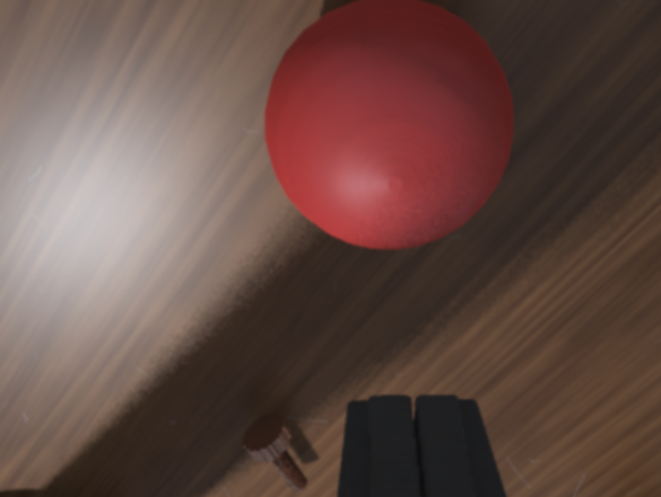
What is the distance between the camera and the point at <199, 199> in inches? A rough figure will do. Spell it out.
Ten inches.
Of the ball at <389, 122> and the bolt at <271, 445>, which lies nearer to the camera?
The ball.
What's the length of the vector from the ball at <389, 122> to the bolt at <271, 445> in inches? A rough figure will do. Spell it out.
Seven inches.
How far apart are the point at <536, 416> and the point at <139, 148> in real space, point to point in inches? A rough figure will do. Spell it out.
Eight inches.
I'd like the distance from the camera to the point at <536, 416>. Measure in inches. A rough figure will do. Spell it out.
Twelve inches.
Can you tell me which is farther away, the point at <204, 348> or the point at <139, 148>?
The point at <204, 348>.
